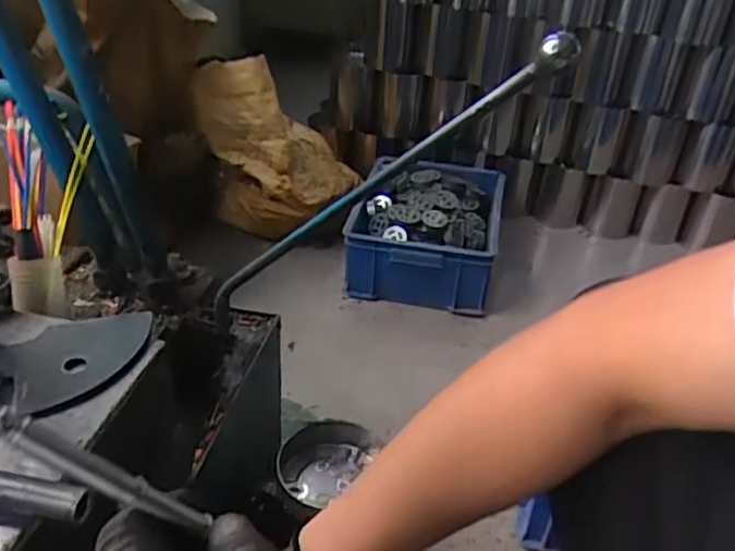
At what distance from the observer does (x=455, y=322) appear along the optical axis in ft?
4.508

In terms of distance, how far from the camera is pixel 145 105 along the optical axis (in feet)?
4.574

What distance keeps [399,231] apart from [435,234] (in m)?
0.083

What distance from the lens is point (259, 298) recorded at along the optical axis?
4.785 ft

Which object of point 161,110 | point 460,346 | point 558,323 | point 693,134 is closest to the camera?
point 558,323

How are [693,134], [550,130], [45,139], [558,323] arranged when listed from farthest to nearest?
1. [550,130]
2. [693,134]
3. [45,139]
4. [558,323]

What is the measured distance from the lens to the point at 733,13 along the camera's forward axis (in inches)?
58.44

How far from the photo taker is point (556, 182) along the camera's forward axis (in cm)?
190.0

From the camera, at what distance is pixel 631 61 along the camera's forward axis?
1.638m

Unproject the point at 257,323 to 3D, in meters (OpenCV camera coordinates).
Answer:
(-0.143, 0.063, 0.883)

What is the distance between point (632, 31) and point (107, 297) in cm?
140.1

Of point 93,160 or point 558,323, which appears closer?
point 558,323

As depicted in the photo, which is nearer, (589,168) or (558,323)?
(558,323)

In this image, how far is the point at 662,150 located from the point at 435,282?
741mm

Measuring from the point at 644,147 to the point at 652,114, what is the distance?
0.286 ft

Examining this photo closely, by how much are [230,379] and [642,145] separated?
1.320m

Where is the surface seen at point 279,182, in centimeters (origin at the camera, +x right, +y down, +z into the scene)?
(-18.5, -19.5, 142.1)

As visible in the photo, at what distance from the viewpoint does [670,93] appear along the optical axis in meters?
1.616

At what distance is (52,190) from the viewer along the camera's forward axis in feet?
2.121

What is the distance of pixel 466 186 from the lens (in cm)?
164.6

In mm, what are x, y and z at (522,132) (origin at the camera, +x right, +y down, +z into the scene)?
(405, -375, 1758)

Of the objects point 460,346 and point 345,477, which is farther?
point 460,346

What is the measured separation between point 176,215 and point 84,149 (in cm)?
96.8
